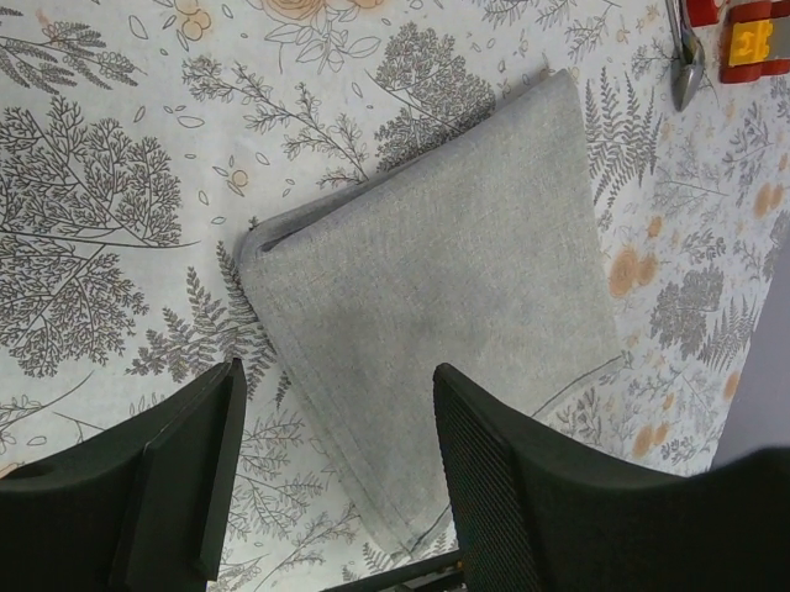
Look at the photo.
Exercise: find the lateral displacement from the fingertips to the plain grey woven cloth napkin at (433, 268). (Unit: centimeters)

right 5.6 centimeters

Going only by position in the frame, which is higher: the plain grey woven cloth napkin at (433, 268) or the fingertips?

the plain grey woven cloth napkin at (433, 268)

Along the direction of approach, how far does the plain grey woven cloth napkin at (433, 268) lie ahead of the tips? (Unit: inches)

5.4 inches

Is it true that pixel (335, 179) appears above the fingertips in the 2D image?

yes

